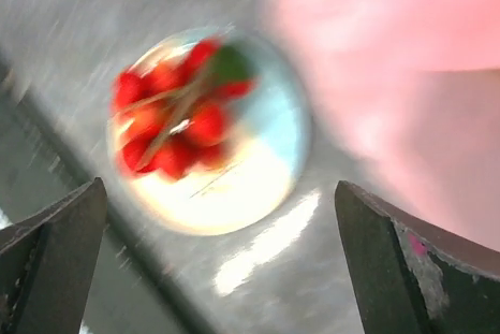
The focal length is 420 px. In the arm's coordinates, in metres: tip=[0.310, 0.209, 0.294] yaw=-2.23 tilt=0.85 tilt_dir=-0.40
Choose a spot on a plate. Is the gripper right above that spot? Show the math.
Plate: pixel (219, 202)
Spot straight below the gripper: (303, 139)
Offset right in the picture ≈ -0.088 m
Offset up in the picture ≈ -0.068 m
Picture right, in the arm's axes = (cos(yaw), sin(yaw)) = (cos(-2.23), sin(-2.23)) = (-0.612, -0.790)
Picture up, in the arm's axes = (-sin(yaw), cos(yaw)) = (0.790, -0.612)
Move = offset right × picture right + offset up × picture up = -0.088 × (-0.612, -0.790) + (-0.068) × (0.790, -0.612) = (0.000, 0.111) m
Target = tip + move = (0.310, 0.209) + (0.000, 0.111) = (0.310, 0.320) m
Distance to move = √(0.000² + 0.111²) = 0.111 m
Lined up (within 0.02 m)? 0.111 ≥ 0.02, so no
